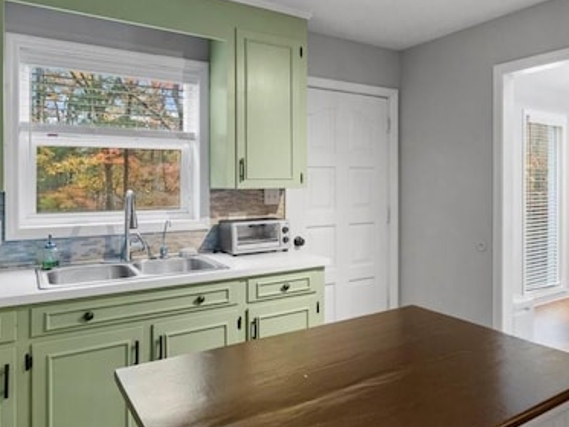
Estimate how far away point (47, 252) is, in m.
2.453
